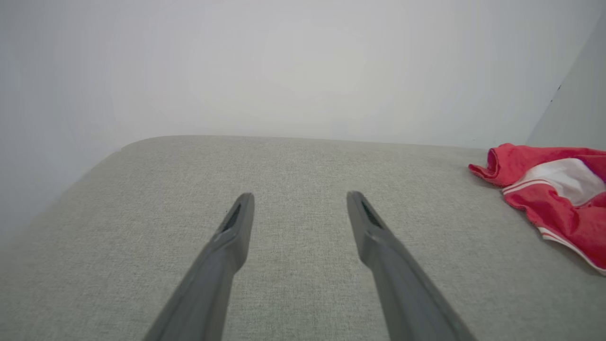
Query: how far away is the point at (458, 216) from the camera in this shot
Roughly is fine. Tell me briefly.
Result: Roughly 11 inches.
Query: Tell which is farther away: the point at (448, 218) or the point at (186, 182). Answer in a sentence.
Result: It would be the point at (186, 182).
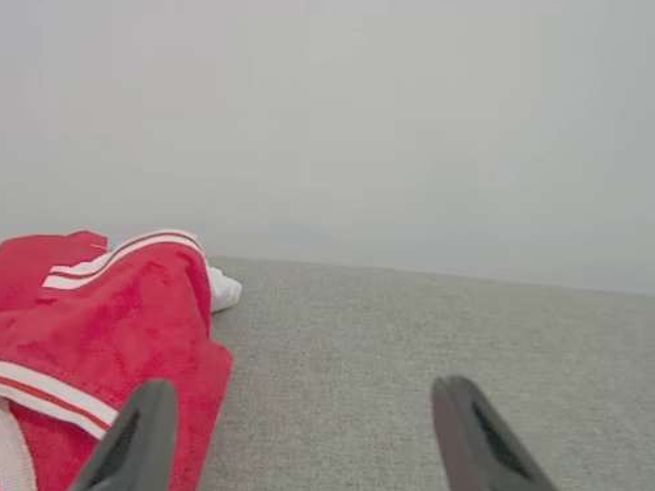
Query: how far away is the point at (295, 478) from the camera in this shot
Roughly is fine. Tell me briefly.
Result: Roughly 11 inches.
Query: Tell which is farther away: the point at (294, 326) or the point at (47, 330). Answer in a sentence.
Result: It would be the point at (294, 326).
